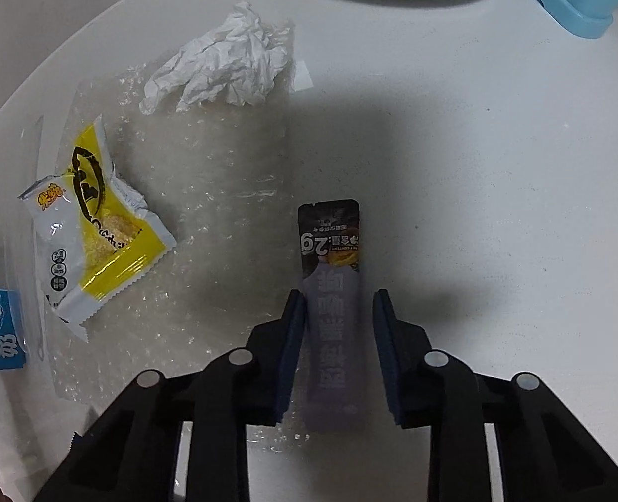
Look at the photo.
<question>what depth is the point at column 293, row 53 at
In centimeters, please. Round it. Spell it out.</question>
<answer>fifteen centimetres</answer>
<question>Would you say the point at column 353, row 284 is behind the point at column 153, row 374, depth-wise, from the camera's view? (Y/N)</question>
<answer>Y</answer>
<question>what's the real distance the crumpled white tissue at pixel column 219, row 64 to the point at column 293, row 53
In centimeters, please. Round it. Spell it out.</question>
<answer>six centimetres</answer>
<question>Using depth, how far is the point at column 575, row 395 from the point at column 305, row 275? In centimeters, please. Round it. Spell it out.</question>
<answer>sixteen centimetres</answer>
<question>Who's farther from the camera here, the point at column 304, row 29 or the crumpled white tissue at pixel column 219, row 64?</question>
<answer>the point at column 304, row 29</answer>
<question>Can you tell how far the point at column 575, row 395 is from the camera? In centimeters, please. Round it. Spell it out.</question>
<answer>eleven centimetres</answer>
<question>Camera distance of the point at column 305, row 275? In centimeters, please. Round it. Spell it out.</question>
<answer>thirteen centimetres</answer>
